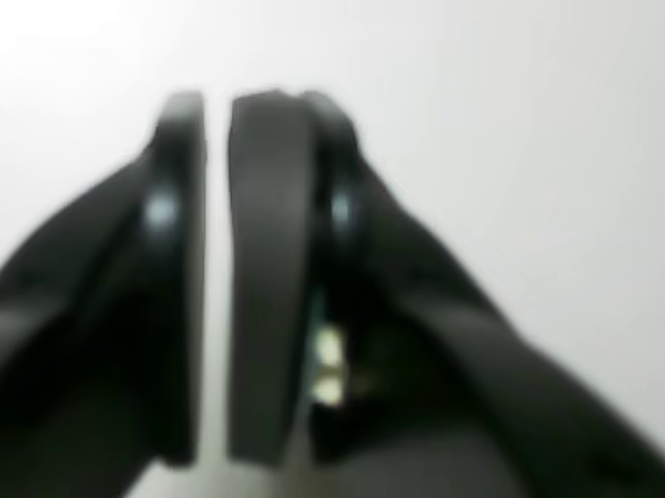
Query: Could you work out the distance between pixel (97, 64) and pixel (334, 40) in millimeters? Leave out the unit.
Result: 51
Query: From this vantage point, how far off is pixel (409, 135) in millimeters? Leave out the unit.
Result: 195
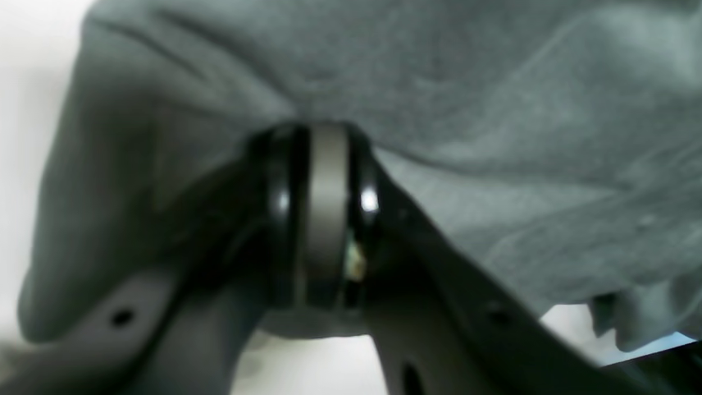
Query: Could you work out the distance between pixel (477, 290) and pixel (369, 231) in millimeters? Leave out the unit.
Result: 28
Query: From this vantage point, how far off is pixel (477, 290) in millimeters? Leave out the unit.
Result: 72
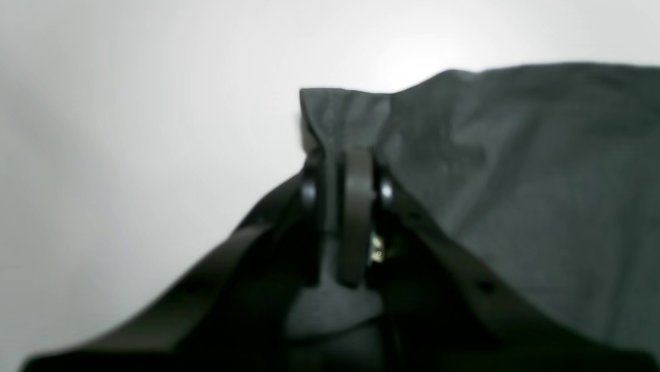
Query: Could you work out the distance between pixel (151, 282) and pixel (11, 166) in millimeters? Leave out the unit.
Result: 83
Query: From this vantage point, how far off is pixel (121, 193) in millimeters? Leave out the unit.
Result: 136
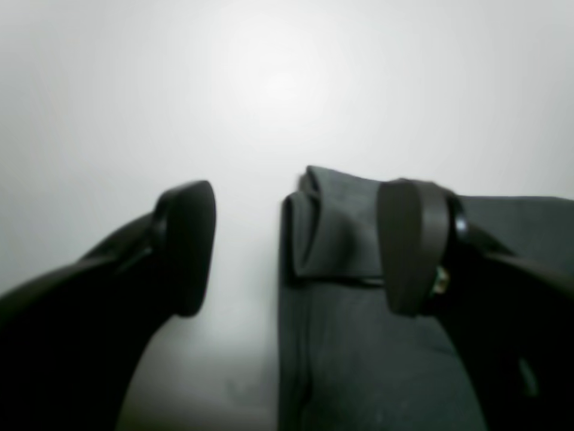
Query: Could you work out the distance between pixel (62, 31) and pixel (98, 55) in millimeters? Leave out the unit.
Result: 19
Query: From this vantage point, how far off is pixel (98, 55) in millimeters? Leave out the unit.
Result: 162
